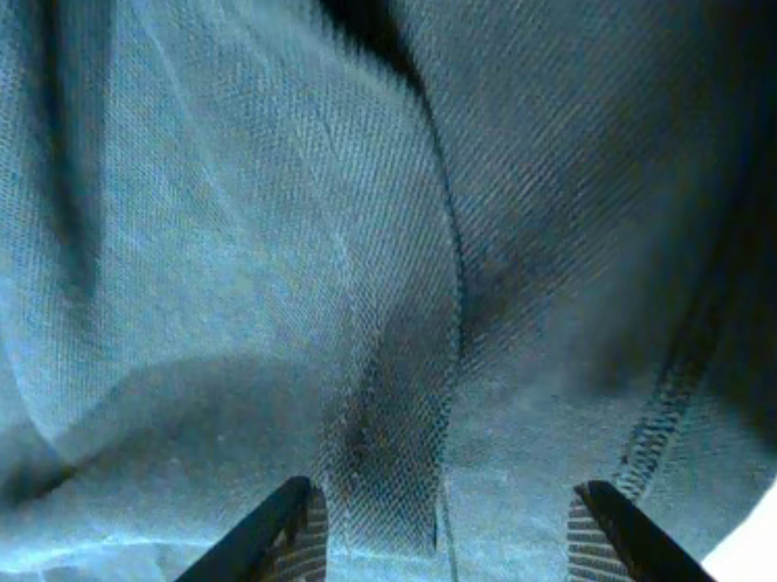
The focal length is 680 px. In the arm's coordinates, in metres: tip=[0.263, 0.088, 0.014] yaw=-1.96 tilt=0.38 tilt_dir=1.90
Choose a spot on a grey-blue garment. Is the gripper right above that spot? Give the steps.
Grey-blue garment: pixel (370, 194)
Spot straight below the gripper: (475, 420)
Gap right in the picture ≈ -0.018 m
Gap up in the picture ≈ 0.036 m
Picture right, in the arm's axes = (cos(yaw), sin(yaw)) = (cos(-1.96), sin(-1.96)) = (-0.379, -0.925)
Picture up, in the arm's axes = (-sin(yaw), cos(yaw)) = (0.925, -0.379)
Move = gap right × picture right + gap up × picture up = -0.018 × (-0.379, -0.925) + 0.036 × (0.925, -0.379) = (0.040, 0.003) m
Target = tip + move = (0.263, 0.088) + (0.040, 0.003) = (0.303, 0.091) m
Distance to move = √(0.040² + 0.003²) = 0.040 m
Lined up (within 0.02 m)? 0.040 ≥ 0.02, so no
